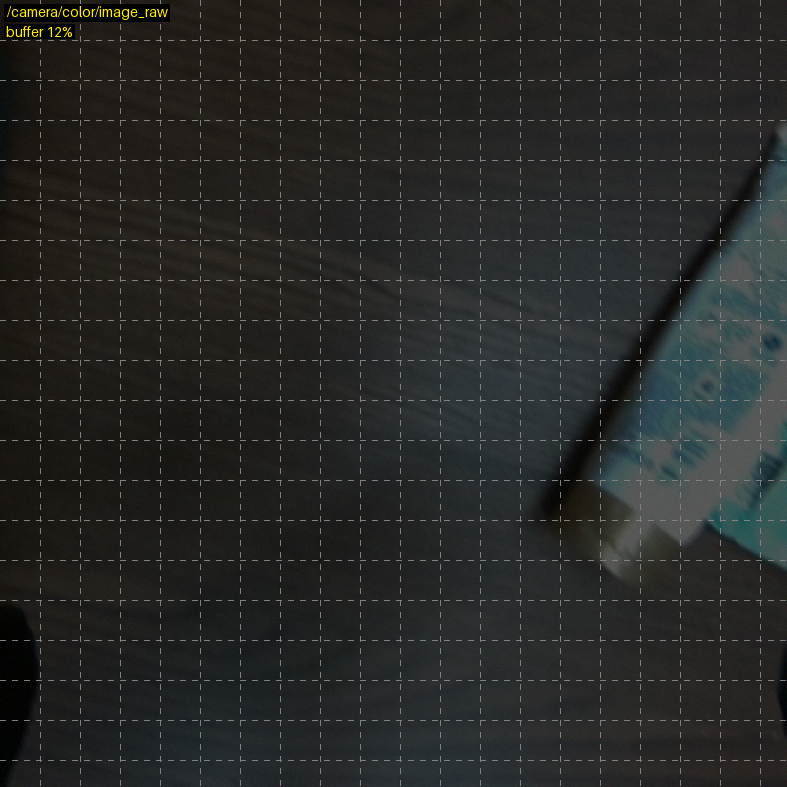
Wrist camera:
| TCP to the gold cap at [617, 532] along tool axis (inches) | 5.9 |
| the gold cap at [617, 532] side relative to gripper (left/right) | right |
